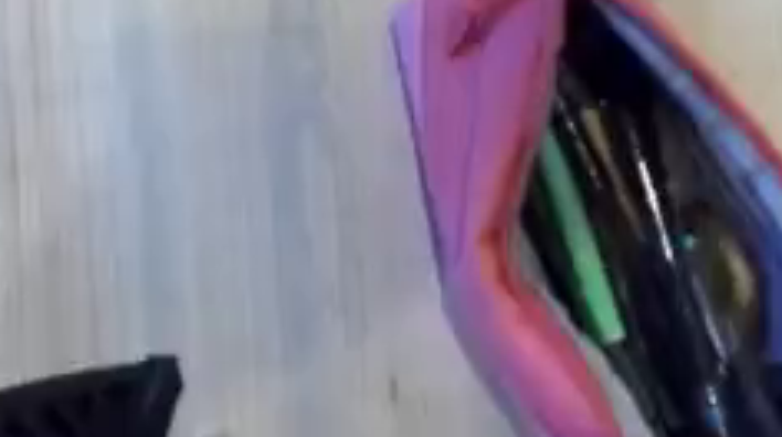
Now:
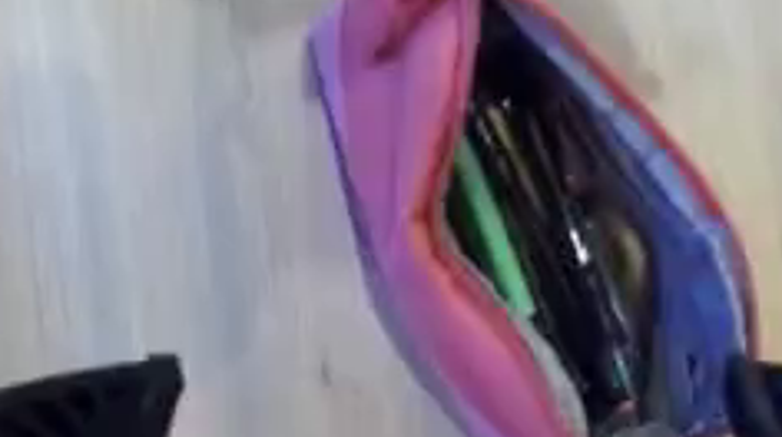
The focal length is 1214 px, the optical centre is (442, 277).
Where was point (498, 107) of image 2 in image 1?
[594, 109]
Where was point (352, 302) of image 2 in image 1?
[427, 314]
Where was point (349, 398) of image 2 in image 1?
[419, 418]
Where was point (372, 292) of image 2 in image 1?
[449, 304]
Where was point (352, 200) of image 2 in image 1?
[431, 203]
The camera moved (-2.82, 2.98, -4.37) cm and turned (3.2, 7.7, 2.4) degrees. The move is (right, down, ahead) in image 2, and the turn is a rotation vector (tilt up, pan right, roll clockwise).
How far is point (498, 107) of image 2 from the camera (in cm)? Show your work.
Match in image 1: (594, 109)
Lens distortion: small
With the camera's turn undone = (594, 109) rotated by (-3.2, -7.7, -2.4) degrees = (424, 176)
Shift in x = 424 − 498 = -74 px
Pixels from centre = 424 − 442 = -18 px
Depth = (focal length × move right − pixels from centre × move ahead) ÷ shift = (1214 × (-2.82) − (-18) × (-4.37)) ÷ (-74) = (-3423.48 − 78.66) ÷ (-74) = -3502.14 ÷ (-74) = 47.3 cm
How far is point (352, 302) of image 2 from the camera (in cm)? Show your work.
Match in image 1: (427, 314)
Lens distortion: small
With the camera's turn undone = (427, 314) rotated by (-3.2, -7.7, -2.4) degrees = (265, 387)
Shift in x = 265 − 352 = -87 px
Pixels from centre = 265 − 442 = -177 px
Depth = (focal length × move right − pixels from centre × move ahead) ÷ shift = (1214 × (-2.82) − (-177) × (-4.37)) ÷ (-87) = (-3423.48 − 773.49) ÷ (-87) = -4196.97 ÷ (-87) = 48.2 cm
